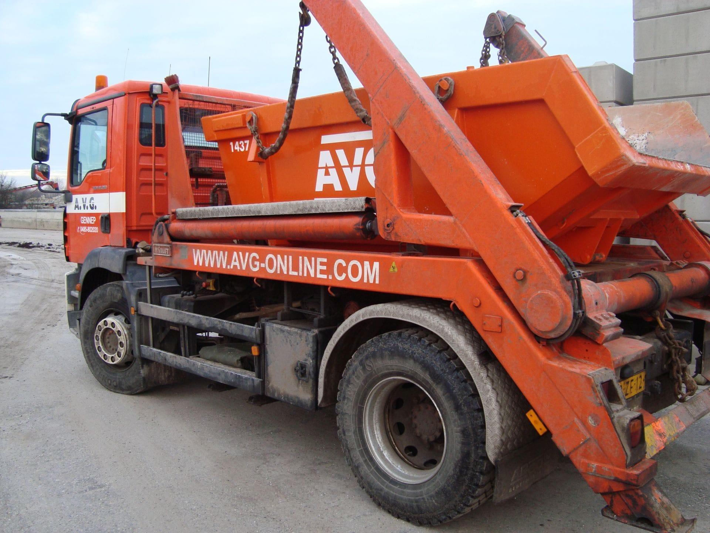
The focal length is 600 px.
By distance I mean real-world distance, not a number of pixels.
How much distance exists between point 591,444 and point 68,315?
5.67 meters

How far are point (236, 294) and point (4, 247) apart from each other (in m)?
18.6

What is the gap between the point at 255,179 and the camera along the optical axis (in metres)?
4.75

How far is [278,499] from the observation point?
140 inches

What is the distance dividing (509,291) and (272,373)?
190 cm

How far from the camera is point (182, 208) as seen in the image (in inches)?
195

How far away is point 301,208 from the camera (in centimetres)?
381

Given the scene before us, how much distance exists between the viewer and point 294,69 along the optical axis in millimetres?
4059

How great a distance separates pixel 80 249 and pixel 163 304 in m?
1.63

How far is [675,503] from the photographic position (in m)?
3.46

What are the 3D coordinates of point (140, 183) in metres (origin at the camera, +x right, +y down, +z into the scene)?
(-2.02, -0.78, 5.60)

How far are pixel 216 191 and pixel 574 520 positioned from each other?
401 centimetres

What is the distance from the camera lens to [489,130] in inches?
128

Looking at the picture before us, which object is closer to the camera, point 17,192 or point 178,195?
point 178,195

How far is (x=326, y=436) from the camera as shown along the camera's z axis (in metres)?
4.57

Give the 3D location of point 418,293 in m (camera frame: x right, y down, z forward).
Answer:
(0.34, 0.14, 3.13)

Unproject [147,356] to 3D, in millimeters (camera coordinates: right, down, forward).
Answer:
(-1827, 790, 5250)

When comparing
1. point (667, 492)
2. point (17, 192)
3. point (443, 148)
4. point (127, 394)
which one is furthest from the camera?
point (17, 192)

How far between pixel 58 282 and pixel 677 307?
41.0ft

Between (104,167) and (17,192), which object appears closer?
(104,167)

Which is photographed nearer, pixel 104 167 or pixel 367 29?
pixel 367 29

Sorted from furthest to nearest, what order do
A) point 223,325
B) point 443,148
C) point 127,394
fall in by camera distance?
1. point 127,394
2. point 223,325
3. point 443,148

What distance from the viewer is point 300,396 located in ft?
12.7
